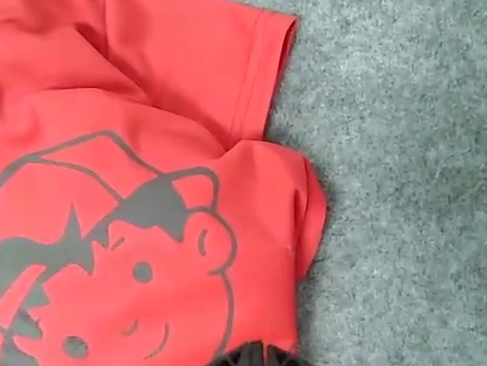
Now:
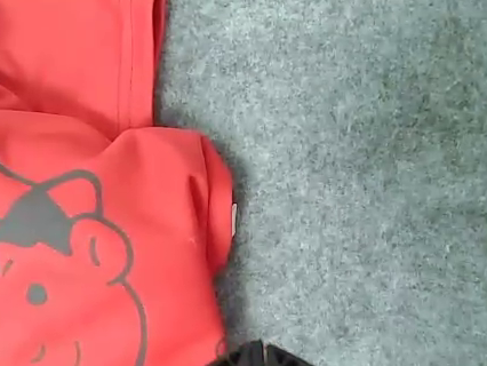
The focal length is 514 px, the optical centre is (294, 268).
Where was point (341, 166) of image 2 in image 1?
[423, 206]
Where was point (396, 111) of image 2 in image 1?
[482, 166]
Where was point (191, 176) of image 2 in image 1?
[296, 190]
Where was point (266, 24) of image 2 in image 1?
[378, 69]
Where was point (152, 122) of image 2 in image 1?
[262, 137]
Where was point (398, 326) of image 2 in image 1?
[451, 363]
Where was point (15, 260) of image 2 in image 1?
[127, 238]
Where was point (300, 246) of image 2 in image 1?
[372, 272]
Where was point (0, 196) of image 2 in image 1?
[127, 179]
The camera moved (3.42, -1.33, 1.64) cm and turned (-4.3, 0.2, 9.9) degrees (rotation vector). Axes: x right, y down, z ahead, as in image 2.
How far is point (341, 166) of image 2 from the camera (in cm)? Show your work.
Same point in image 1: (423, 206)
Lens distortion: small
With the camera's turn undone = (423, 206) rotated by (4.3, -0.2, -9.9) degrees = (407, 145)
Shift in x = 407 − 341 = 66 px
Pixels from centre = 407 − 294 = 113 px
Depth = (focal length × move right − pixels from centre × move ahead) / shift = (514 × 3.42 − 113 × 1.64) / 66 = (1757.88 − 185.32) / 66 = 1572.56 / 66 = 23.8 cm
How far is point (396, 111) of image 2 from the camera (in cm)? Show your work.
Same point in image 1: (482, 166)
Lens distortion: small
With the camera's turn undone = (482, 166) rotated by (4.3, -0.2, -9.9) degrees = (460, 94)
Shift in x = 460 − 396 = 64 px
Pixels from centre = 460 − 294 = 166 px
Depth = (focal length × move right − pixels from centre × move ahead) / shift = (514 × 3.42 − 166 × 1.64) / 64 = (1757.88 − 272.24) / 64 = 1485.64 / 64 = 23.2 cm
